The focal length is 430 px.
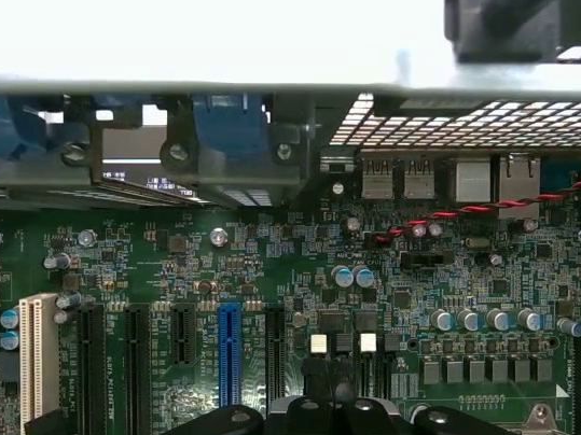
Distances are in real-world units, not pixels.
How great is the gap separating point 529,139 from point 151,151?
151 mm

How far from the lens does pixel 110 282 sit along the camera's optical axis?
189 millimetres

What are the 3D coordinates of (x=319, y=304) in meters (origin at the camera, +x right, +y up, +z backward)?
(0.013, -0.039, -0.192)

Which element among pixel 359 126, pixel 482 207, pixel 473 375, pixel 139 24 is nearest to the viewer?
pixel 139 24

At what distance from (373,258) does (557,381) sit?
0.344 feet

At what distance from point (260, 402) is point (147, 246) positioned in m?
0.09

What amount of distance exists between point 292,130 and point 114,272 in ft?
0.46

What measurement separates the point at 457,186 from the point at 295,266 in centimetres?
7.6

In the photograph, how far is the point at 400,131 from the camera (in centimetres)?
13.4

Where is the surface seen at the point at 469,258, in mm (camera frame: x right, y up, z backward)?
(82, -19, -194)

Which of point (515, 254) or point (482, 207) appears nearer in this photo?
point (482, 207)

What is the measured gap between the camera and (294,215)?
7.59 inches

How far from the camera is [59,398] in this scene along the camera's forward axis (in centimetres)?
18.7

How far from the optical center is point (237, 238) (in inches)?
7.55

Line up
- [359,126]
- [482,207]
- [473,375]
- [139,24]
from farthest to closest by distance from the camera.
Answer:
[473,375] > [482,207] > [359,126] > [139,24]

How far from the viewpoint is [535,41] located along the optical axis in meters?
0.04

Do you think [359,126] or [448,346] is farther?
[448,346]

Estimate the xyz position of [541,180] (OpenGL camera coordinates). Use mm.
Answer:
(113, 17, -189)

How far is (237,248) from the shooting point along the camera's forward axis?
19.2cm

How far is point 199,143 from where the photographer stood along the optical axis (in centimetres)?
8.2

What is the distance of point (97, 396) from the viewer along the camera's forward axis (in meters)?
0.19

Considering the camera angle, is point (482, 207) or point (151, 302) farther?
point (151, 302)

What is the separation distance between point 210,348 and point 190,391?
0.02m
